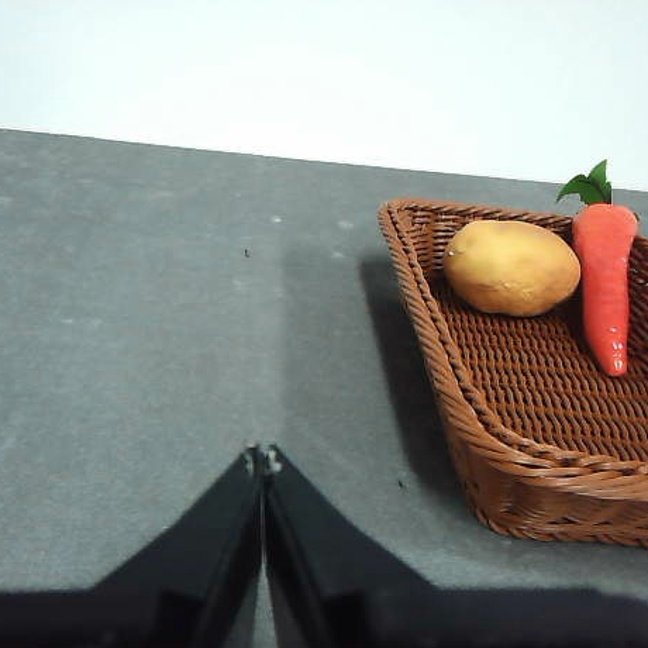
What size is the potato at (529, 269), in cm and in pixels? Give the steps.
Real span ≈ 8.6 cm
Edge pixels: (443, 263), (580, 273)
Apparent span = √((580 - 443)² + (273 - 263)²) = 137 px
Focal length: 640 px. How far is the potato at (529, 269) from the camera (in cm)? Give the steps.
Distance from the camera = focal length · real span / apparent span = 640 · 8.6 / 137 = 40.2 cm
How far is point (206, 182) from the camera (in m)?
0.637
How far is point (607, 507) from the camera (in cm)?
25.9
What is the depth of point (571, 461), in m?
0.235
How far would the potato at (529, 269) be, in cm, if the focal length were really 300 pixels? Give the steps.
Distance from the camera = focal length · real span / apparent span = 300 · 8.6 / 137 = 18.8 cm
